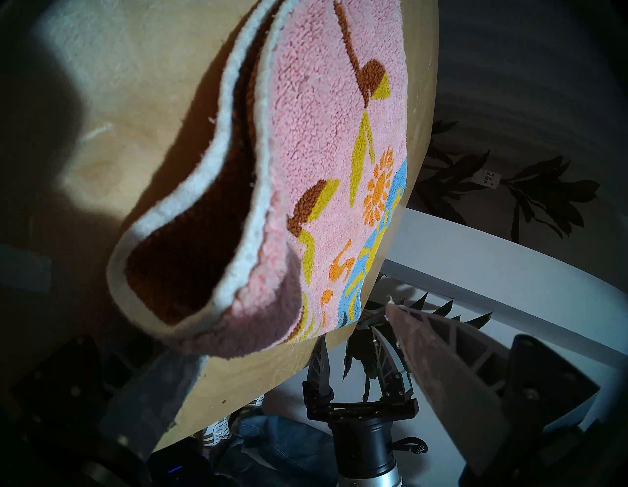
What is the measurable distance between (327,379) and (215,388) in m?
0.23

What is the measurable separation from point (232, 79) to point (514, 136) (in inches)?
57.06

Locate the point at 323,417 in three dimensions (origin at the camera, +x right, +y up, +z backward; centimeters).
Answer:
(1.7, -22.5, -28.5)

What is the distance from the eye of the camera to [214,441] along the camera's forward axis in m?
0.70

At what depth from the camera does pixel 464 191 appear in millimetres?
1114

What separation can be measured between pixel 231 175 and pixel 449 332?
0.300 feet

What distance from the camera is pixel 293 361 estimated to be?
26.2 centimetres

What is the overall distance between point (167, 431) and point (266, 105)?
169 millimetres

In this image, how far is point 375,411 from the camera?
0.26 m

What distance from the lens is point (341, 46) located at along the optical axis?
0.363 ft

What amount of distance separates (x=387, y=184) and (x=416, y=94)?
0.16 m

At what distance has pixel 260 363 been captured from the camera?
186mm

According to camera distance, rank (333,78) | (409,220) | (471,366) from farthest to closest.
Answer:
(409,220) → (333,78) → (471,366)

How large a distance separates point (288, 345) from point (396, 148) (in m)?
0.25

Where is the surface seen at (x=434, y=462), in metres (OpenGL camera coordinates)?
(0.614, -1.085, -0.939)

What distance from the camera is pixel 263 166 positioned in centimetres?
7.5

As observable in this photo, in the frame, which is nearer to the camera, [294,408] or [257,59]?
[257,59]

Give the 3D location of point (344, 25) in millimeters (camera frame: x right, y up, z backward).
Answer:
(18, 111, -106)

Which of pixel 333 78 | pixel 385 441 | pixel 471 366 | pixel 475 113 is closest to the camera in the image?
pixel 471 366

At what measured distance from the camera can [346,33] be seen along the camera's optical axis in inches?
4.35

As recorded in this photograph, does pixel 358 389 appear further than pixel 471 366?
Yes

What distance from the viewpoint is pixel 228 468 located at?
0.68 m

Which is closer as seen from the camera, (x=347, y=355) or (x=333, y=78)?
(x=333, y=78)
